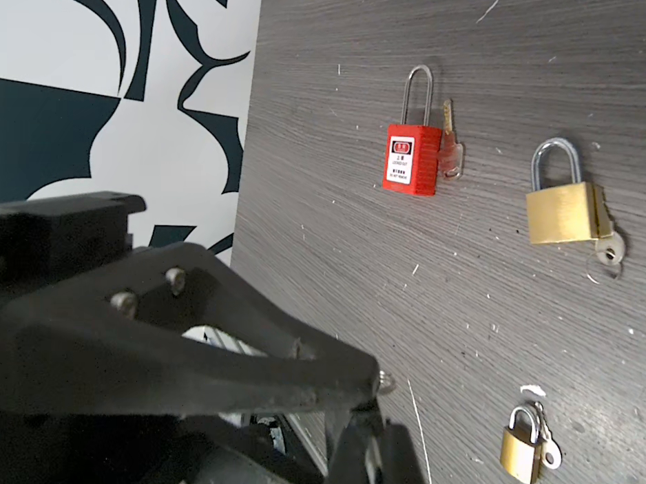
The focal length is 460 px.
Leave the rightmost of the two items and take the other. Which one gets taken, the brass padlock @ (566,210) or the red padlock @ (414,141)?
the red padlock

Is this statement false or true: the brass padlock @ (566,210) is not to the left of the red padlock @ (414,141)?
true

